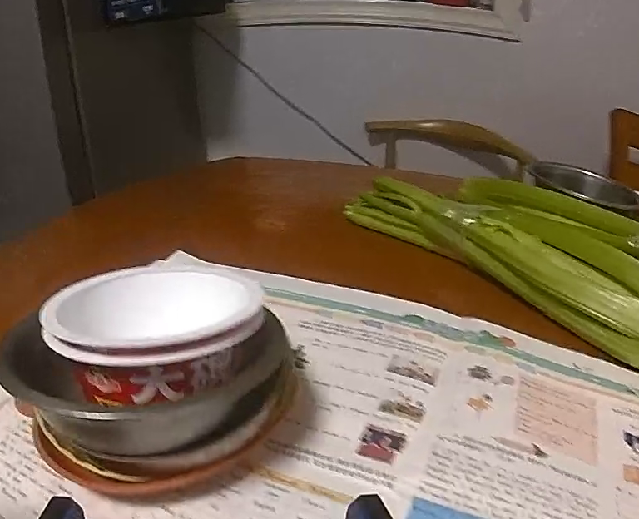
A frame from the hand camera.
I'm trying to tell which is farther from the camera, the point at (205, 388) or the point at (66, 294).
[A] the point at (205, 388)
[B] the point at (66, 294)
[B]
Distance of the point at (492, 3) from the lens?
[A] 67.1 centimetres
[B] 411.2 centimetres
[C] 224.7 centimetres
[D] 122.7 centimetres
[D]
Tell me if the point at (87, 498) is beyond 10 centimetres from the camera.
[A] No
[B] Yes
[B]
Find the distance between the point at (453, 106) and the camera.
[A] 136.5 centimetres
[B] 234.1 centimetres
[A]
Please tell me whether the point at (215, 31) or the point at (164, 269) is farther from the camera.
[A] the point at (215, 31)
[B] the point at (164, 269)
[A]
